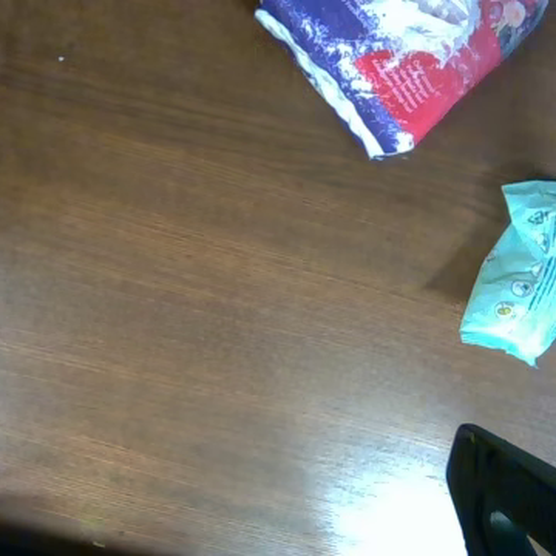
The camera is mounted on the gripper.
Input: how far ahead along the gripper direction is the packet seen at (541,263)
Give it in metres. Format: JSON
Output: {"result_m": 0.234}
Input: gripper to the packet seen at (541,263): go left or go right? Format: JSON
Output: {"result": "right"}
